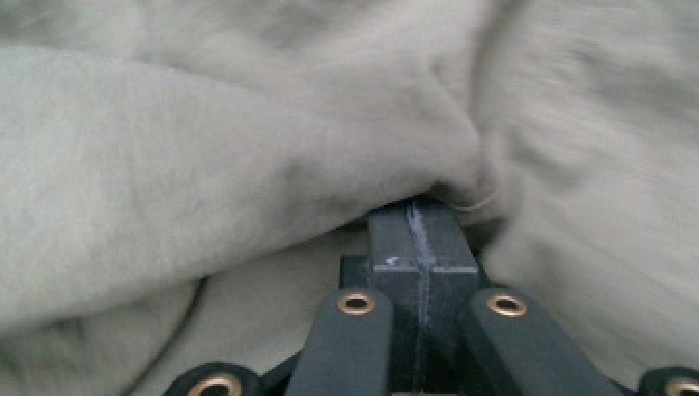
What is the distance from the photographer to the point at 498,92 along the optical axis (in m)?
0.15

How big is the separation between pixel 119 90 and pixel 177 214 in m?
0.04

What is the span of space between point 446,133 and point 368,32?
0.06 metres

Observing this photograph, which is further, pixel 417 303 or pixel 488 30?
pixel 488 30

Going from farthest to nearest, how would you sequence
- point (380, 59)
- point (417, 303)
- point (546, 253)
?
point (380, 59) > point (546, 253) > point (417, 303)

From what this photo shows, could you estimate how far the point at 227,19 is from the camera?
15.9 centimetres

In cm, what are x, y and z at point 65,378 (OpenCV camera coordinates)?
(-5.9, 3.8, 9.5)

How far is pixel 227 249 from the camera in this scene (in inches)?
3.68

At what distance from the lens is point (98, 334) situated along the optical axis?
0.319 feet

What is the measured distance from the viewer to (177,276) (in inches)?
3.62

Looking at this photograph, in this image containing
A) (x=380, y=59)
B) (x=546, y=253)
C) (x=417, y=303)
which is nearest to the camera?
(x=417, y=303)

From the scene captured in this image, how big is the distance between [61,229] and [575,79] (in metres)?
0.16

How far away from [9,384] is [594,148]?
0.17 m

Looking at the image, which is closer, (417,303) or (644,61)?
(417,303)

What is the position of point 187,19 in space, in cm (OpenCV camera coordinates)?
(-5.7, -6.3, 15.9)

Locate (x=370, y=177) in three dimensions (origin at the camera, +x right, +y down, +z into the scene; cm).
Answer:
(0.5, -0.5, 10.5)

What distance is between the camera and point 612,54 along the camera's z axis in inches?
6.21

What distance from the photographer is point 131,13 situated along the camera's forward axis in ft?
0.55

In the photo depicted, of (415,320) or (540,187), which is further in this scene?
(540,187)

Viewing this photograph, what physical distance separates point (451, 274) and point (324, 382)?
0.03 m

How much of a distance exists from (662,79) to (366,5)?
0.352 ft

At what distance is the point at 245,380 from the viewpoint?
0.219ft

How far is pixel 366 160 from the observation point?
0.10 meters
